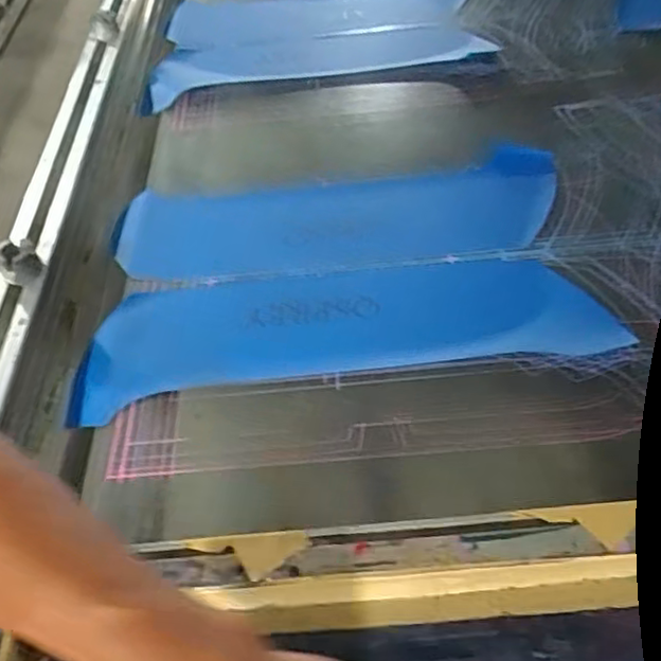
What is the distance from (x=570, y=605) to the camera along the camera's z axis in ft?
1.49

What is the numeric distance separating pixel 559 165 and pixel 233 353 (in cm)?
42.0

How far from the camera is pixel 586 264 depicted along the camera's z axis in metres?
0.66

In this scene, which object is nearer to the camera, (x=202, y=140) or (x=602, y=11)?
(x=202, y=140)

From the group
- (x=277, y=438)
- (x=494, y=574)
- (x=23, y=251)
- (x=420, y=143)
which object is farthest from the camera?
(x=420, y=143)

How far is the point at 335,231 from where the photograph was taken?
2.369 ft

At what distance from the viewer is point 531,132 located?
79.9cm

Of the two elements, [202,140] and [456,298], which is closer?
[456,298]

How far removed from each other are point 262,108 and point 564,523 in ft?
2.15

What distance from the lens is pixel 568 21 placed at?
0.97 m

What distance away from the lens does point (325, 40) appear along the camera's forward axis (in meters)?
1.00

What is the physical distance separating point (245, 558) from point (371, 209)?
0.41 meters

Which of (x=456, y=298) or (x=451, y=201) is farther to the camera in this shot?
(x=451, y=201)

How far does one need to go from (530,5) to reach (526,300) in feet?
1.93

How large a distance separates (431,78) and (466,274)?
0.36 meters

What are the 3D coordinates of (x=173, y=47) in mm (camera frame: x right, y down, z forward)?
(-236, -425, 1022)

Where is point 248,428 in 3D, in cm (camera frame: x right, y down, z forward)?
(-6.9, 8.2, 57.3)

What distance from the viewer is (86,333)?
0.65 m

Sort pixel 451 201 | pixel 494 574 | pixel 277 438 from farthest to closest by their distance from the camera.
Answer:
pixel 451 201 → pixel 277 438 → pixel 494 574

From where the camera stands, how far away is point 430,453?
1.773 ft

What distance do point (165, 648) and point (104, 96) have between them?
2.626 feet

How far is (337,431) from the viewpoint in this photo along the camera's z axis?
0.56 m

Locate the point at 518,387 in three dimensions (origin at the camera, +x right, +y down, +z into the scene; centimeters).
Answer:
(16.0, 4.8, 57.9)
